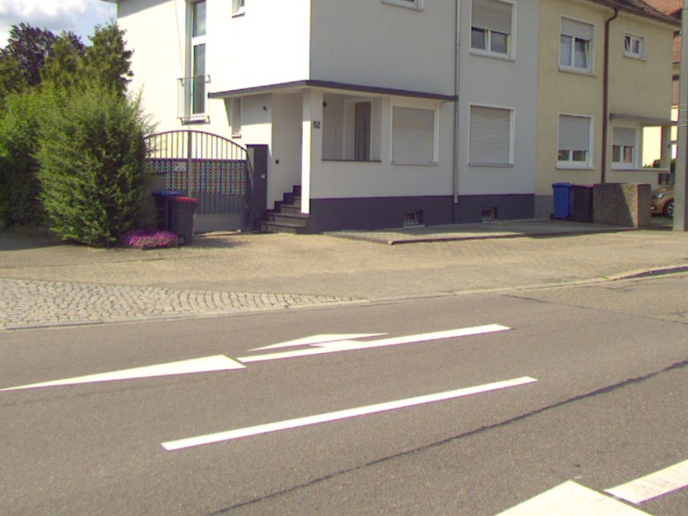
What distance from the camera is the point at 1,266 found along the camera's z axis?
1030cm

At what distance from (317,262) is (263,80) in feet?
21.6

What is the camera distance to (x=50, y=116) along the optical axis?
13.3 meters

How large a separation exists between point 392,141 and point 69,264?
8962 mm

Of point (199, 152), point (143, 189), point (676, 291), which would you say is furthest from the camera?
point (199, 152)

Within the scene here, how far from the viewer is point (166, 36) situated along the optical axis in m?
20.4

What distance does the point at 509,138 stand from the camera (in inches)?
820

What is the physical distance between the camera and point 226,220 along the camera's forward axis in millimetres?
16870

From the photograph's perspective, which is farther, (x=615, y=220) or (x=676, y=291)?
(x=615, y=220)

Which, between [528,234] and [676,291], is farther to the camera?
[528,234]

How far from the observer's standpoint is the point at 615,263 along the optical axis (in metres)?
12.8

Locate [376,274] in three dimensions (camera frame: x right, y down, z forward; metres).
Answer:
(0.48, 0.23, 11.20)

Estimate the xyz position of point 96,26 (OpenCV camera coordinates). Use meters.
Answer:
(-5.52, -4.94, 15.67)

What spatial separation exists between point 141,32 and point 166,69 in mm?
2004

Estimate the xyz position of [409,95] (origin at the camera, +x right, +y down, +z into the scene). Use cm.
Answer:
(159, -380, 1766)

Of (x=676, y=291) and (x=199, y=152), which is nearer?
(x=676, y=291)

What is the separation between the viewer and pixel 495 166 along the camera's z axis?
66.8 ft

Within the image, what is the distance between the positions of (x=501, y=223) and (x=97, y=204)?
1053 cm

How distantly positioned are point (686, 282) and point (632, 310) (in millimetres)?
3000

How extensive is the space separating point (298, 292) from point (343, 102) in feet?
31.8

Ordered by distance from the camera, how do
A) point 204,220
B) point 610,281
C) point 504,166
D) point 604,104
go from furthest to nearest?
point 604,104 → point 504,166 → point 204,220 → point 610,281

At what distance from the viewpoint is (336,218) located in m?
16.6

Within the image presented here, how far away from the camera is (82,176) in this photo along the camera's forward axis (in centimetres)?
1270
